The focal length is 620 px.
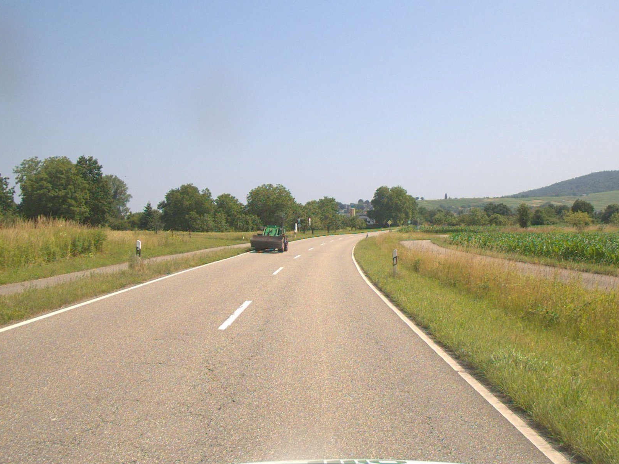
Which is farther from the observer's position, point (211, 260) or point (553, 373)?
point (211, 260)

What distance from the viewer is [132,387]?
6065 mm

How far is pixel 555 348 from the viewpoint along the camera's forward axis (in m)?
7.95

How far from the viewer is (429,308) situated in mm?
11272

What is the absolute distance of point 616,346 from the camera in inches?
298

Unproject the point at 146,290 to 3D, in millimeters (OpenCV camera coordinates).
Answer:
(-3933, 1353, 15231)

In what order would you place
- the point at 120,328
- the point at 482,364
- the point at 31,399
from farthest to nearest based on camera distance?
the point at 120,328, the point at 482,364, the point at 31,399

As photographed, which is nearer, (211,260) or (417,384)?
(417,384)

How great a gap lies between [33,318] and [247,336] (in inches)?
152

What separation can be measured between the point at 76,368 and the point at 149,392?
4.48ft

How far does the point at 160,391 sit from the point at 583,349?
509 centimetres

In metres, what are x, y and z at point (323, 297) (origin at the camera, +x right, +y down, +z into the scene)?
(0.34, 1.50, 14.96)

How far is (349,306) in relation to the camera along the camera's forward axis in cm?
1320

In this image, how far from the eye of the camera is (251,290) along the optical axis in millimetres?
16021

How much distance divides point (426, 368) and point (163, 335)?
3.96 m

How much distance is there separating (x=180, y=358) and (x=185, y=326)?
2.54 m

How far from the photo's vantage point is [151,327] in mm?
9844

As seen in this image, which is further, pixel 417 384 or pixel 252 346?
pixel 252 346

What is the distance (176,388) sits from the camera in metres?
6.12

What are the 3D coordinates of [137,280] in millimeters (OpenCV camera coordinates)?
(-4585, 1248, 16765)

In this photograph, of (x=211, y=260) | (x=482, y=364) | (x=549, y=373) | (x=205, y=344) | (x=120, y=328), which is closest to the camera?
(x=549, y=373)

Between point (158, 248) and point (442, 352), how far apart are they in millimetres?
33488

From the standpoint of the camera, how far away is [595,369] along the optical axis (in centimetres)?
650
